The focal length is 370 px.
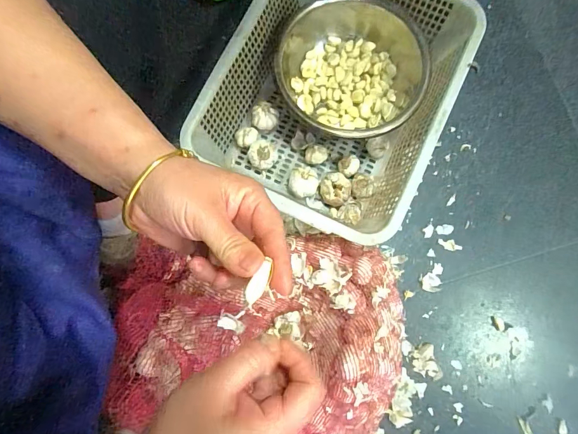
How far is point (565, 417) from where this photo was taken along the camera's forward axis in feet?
2.08

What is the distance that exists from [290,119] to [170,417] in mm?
606

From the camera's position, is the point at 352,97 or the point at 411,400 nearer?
the point at 411,400

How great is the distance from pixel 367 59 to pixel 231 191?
59.5 cm

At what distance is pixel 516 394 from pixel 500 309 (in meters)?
0.14

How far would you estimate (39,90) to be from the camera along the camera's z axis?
255 mm

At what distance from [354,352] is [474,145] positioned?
481 millimetres

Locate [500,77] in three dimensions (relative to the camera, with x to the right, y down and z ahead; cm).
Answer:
(43.4, -28.6, 77.2)

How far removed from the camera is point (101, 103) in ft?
0.86

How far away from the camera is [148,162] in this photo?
25.5cm

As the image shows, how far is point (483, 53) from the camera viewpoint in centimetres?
77.5

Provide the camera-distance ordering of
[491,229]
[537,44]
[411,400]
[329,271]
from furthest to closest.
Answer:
[537,44] → [491,229] → [411,400] → [329,271]

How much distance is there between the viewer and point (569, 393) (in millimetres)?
641

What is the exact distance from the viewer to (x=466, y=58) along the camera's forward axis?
615mm

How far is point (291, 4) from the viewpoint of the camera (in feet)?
2.37

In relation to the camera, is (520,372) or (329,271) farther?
(520,372)

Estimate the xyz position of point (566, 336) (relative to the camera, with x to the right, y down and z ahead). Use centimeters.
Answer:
(49.5, 21.2, 65.8)

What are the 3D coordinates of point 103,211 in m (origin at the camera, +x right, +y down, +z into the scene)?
(-0.275, -0.007, 0.558)

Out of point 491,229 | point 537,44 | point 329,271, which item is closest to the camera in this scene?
point 329,271

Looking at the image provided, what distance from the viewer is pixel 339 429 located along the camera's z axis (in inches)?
20.90

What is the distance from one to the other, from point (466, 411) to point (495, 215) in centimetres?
35.5

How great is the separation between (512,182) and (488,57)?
269 millimetres

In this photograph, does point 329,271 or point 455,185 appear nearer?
point 329,271
